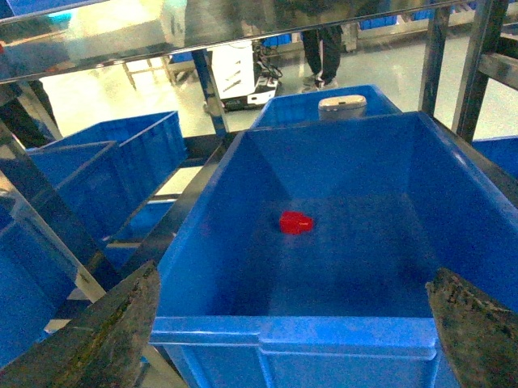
What lateral offset do the fingertips have to make up to be aligned with the deep blue crate at [324, 331]?
3.2 cm right
Using the camera on the wrist, should the hand be nudged up or down to point right at the deep blue crate at [324, 331]?
down
Give me the range from the camera to the deep blue crate at [324, 331].
22.8 cm
